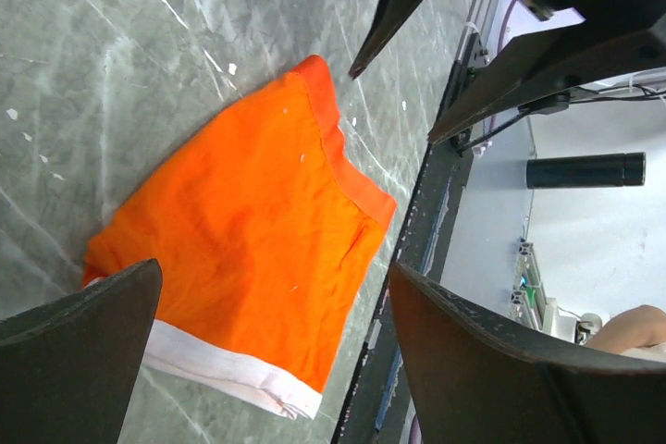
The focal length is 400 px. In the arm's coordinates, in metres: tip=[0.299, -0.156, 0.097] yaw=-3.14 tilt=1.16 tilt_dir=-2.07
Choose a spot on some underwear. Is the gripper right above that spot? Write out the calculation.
Underwear: pixel (259, 217)
Going straight down, the gripper lands at: (170, 263)
Offset right in the picture ≈ 0.062 m
Offset up in the picture ≈ 0.026 m
Picture right, in the arm's axes = (cos(yaw), sin(yaw)) = (cos(-3.14), sin(-3.14)) = (-1.000, -0.002)
Picture up, in the arm's axes = (-sin(yaw), cos(yaw)) = (0.002, -1.000)
Move = offset right × picture right + offset up × picture up = 0.062 × (-1.000, -0.002) + 0.026 × (0.002, -1.000) = (-0.062, -0.026) m
Target = tip + move = (0.299, -0.156) + (-0.062, -0.026) = (0.237, -0.182) m
Length of the move = √((-0.062)² + (-0.026)²) = 0.067 m
Lined up (within 0.02 m)? 0.067 ≥ 0.02, so no
